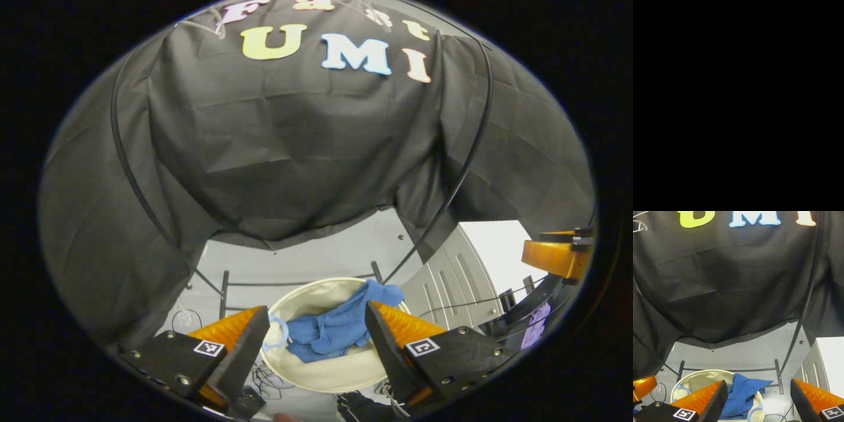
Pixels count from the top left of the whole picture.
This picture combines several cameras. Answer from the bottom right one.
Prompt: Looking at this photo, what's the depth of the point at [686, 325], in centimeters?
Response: Around 126.1cm.

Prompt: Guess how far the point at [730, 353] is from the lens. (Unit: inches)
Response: The point at [730, 353] sits about 50.5in away.

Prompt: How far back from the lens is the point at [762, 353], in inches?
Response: The depth is 47.3in.

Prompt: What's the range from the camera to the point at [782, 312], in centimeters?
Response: 123.5cm from the camera.

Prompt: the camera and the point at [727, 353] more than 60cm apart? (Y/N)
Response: Y.

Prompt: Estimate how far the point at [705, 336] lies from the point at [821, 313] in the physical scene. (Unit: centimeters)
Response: My estimate is 120.8cm.

